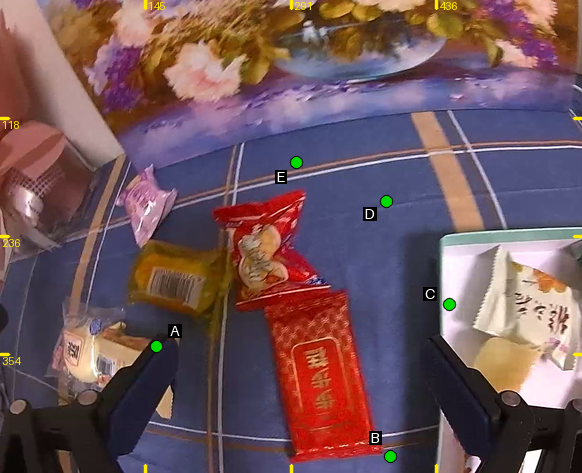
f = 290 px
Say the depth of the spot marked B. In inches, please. About 5.5 inches from the camera.
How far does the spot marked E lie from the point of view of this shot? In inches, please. Roughly 11.2 inches from the viewpoint.
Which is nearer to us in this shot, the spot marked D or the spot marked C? The spot marked C is nearer the lens.
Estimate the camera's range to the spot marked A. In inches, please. Approximately 3.5 inches.
